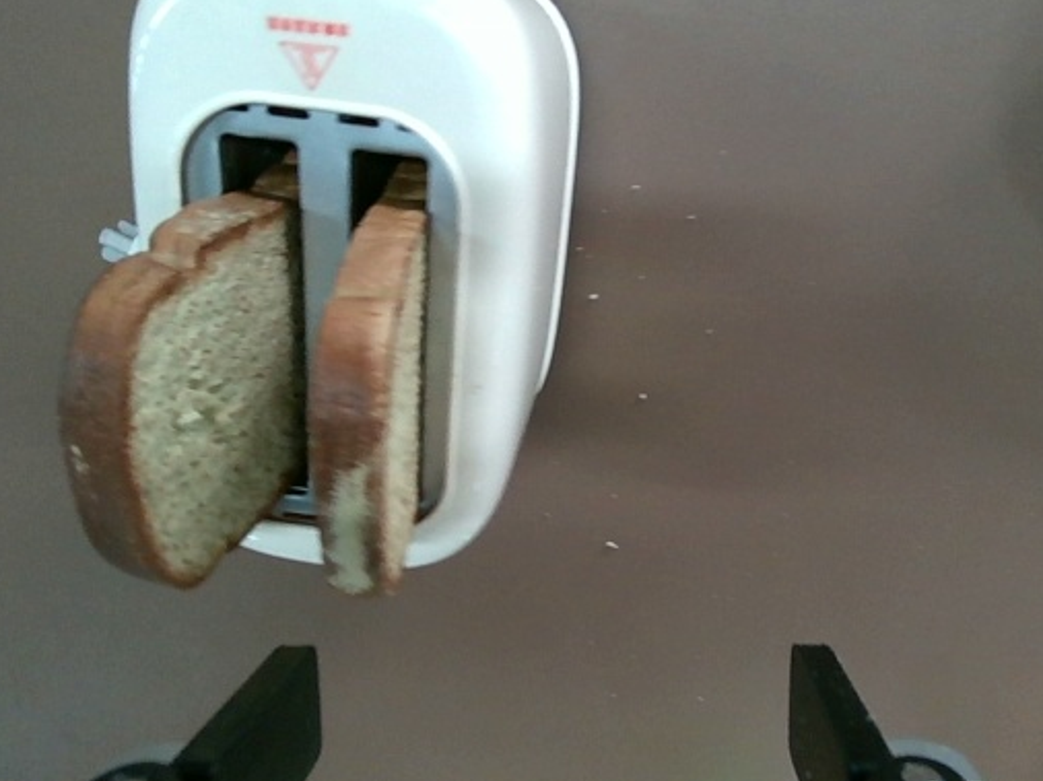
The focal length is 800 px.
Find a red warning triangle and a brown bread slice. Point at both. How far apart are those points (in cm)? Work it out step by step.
Red warning triangle: pixel (310, 60), depth ~ 23.4 cm
Brown bread slice: pixel (182, 386), depth ~ 21.7 cm
Offset across the image ~ 9.9 cm
Depth offset = 23.4 - 21.7 = 1.7 cm
Distance = sqrt(offset across the image**2 + depth offset**2) = sqrt(9.9**2 + 1.7**2) = 10.0 cm
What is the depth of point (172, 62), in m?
0.23
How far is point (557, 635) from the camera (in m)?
0.51
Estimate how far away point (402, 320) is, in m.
0.21
